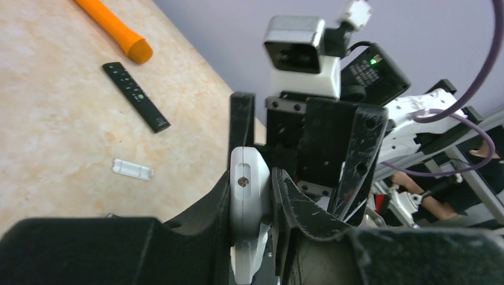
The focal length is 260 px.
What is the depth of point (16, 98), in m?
0.329
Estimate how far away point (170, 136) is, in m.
0.490
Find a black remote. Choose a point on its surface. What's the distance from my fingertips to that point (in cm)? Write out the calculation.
Where the fingertips would meet: at (256, 176), depth ≈ 14.9 cm
Black remote: at (132, 91), depth ≈ 46.5 cm
Forward = object depth - fingertip depth = 46.5 - 14.9 = 31.6 cm
Right of the fingertips ≈ -22.6 cm
Down from the fingertips ≈ -11.2 cm
Total distance = √(forward² + right² + down²) = √(31.6² + (-22.6)² + (-11.2)²) = 40.4 cm
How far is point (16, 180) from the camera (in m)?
0.286
